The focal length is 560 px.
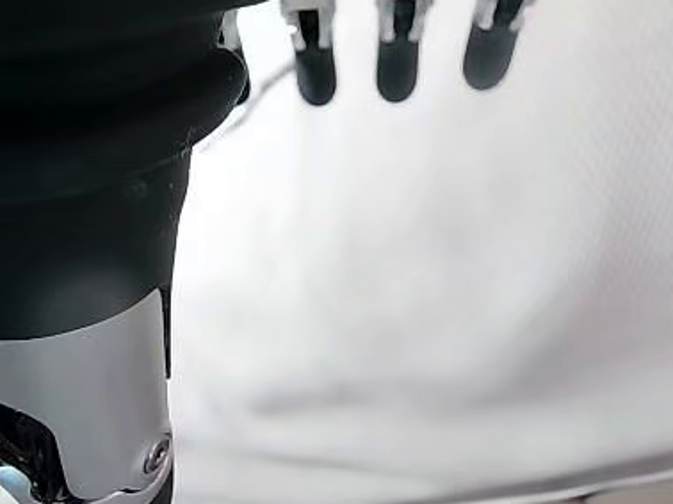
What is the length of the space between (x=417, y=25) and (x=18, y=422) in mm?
127

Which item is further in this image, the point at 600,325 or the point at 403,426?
the point at 403,426

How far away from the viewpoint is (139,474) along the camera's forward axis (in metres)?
0.09

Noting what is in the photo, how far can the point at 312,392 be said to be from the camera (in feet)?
1.18

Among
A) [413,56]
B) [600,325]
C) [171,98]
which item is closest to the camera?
[171,98]

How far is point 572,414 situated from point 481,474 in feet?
0.27

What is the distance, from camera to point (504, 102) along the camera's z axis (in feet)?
0.85

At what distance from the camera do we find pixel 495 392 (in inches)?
12.19

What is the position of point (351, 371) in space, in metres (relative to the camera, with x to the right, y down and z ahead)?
(0.010, 0.071, 0.337)

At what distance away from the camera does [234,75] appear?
0.217ft

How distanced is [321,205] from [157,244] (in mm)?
260

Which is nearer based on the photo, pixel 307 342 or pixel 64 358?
pixel 64 358

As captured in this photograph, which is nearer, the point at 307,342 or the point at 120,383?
the point at 120,383

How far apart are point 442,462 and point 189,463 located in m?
0.21

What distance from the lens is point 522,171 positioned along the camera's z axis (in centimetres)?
25.6

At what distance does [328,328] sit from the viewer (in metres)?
0.33

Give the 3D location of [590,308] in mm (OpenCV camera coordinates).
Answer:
(116, 26, 262)

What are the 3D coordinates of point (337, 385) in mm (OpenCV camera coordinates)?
(1, 82, 348)

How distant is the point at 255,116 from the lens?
38.9cm

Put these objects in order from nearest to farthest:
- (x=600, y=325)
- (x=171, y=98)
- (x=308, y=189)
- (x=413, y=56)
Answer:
(x=171, y=98) → (x=413, y=56) → (x=600, y=325) → (x=308, y=189)

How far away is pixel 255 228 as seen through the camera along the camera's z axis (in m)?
0.36

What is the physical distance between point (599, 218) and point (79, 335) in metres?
0.23

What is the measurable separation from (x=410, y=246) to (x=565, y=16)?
125 mm
